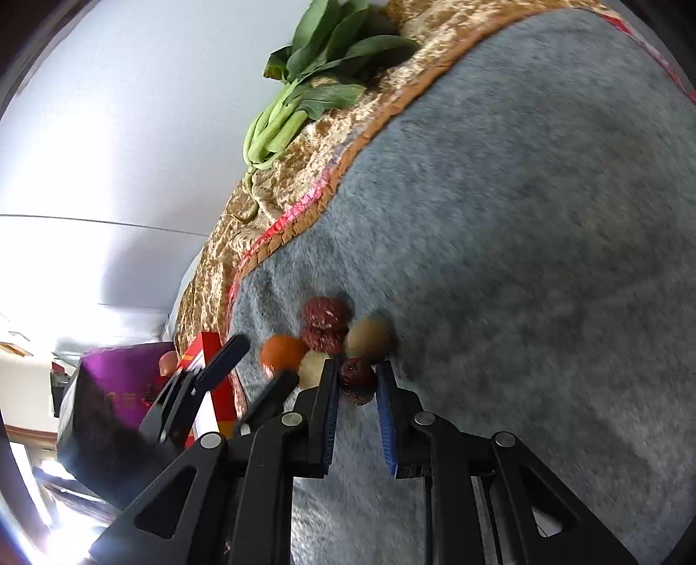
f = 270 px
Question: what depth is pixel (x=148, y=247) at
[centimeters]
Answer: 35.7 cm or so.

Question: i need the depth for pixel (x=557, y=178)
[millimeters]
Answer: Roughly 68 mm from the viewpoint.

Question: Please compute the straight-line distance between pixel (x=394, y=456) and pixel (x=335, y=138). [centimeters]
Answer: It's about 20.0 cm.

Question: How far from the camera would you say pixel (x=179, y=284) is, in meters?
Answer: 0.512 m.

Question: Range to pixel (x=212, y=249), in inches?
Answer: Depth: 13.5 in.

